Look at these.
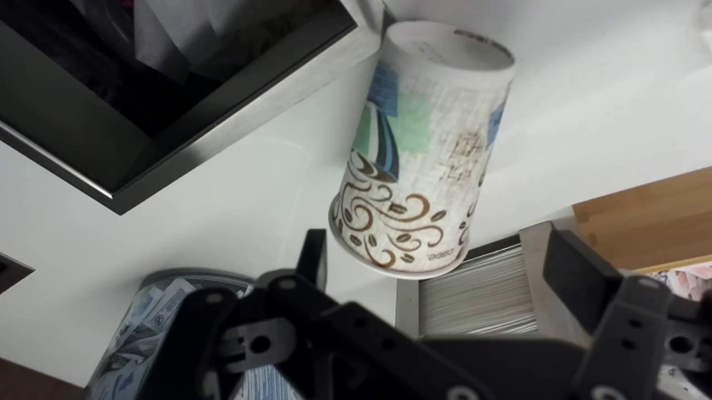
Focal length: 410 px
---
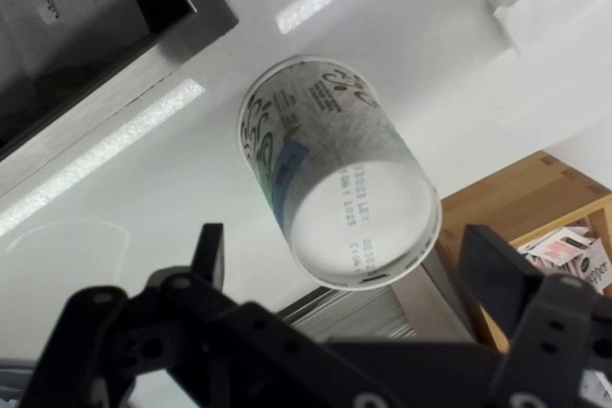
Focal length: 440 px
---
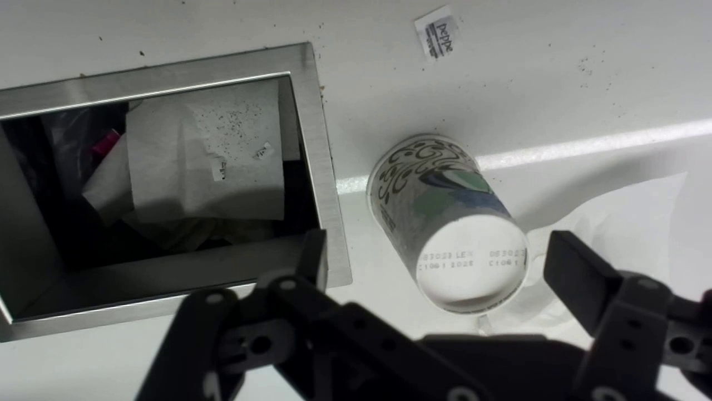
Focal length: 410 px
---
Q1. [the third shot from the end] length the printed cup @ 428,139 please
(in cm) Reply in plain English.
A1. Somewhere around 12.6 cm.

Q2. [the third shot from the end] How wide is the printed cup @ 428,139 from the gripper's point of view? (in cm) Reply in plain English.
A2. 6.4 cm, roughly.

